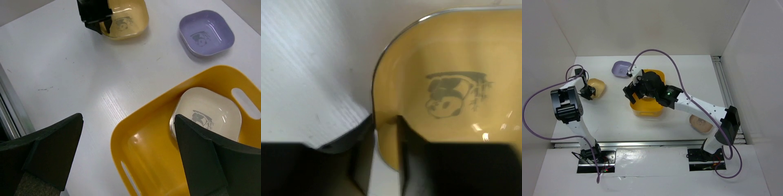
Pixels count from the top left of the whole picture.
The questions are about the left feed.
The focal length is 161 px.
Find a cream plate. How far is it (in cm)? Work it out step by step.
Pixel: (208, 114)
Opposite edges: (173, 112), (241, 115)
Size in pixels = √((241 − 173)² + (115 − 112)²) = 68 px
Actual size ≈ 14.9 cm
Depth = focal length × actual size / size in pixels = 161 × 14.9 / 68 = 35.3 cm
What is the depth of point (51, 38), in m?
0.475
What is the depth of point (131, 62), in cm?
45.5
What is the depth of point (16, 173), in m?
0.067
